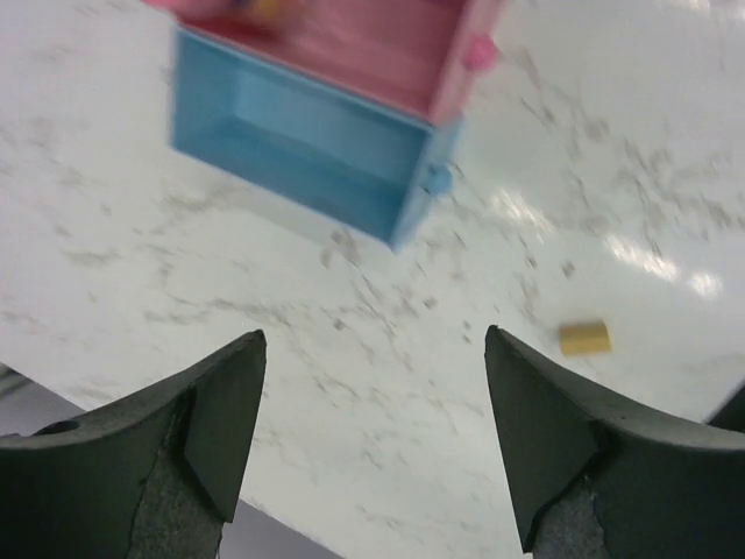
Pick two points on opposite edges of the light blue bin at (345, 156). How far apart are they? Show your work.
True span ≈ 18.0 cm
Opposite edges: (174, 100), (447, 190)
Apparent span = √((447 − 174)² + (190 − 100)²) = 287 px
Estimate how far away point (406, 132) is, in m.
0.312
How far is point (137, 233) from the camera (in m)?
0.427
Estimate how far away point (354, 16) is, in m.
0.294
